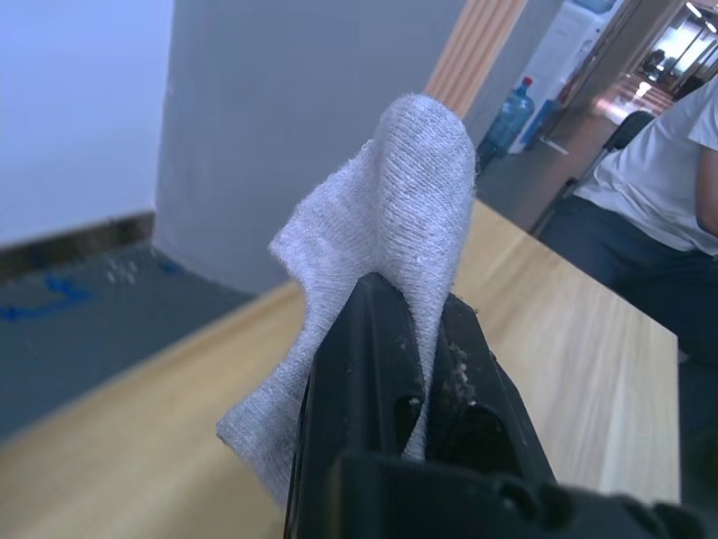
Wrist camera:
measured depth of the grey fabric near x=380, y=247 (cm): 8.5
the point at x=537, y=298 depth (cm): 37.7
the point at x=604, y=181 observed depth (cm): 96.6
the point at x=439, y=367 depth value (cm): 6.8
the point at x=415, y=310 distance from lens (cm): 7.4
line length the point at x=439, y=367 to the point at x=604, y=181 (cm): 106.2
